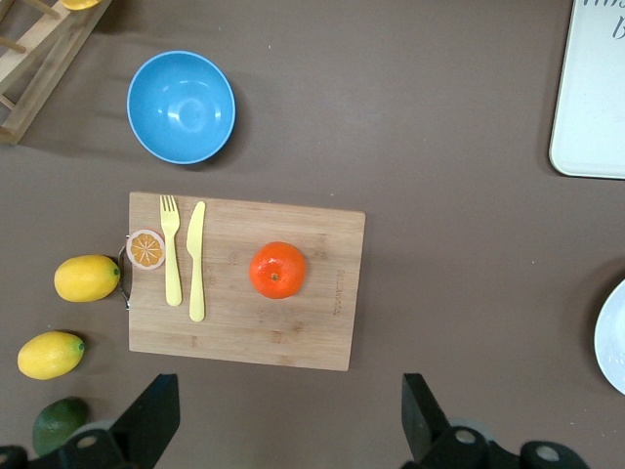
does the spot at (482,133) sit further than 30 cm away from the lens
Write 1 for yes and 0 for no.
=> 1
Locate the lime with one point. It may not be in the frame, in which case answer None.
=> (59,423)
